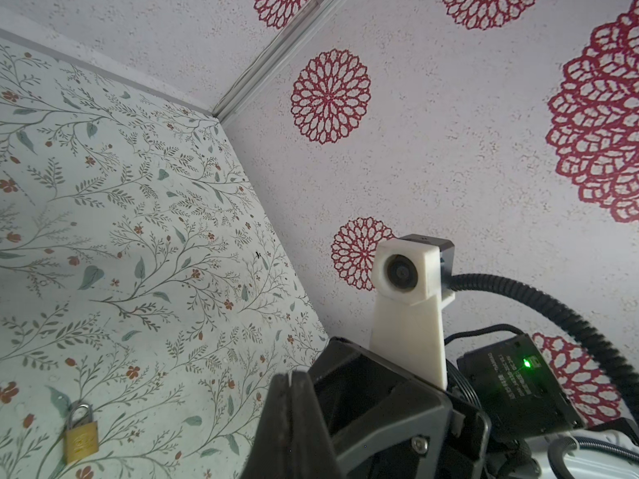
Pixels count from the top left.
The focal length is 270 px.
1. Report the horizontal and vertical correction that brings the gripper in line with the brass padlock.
left: 7.3 inches, down: 7.1 inches
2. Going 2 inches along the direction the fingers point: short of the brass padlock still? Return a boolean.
true
